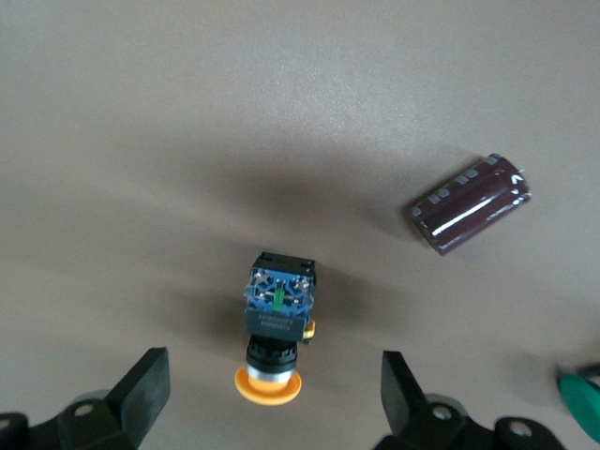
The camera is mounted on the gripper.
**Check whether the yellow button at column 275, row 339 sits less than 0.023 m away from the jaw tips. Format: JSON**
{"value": false}

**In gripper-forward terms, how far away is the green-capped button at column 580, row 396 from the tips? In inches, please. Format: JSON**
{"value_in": 1.4}

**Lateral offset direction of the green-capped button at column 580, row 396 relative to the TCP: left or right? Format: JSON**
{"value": "right"}

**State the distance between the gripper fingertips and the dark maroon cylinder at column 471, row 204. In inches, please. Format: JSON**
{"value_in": 4.6}

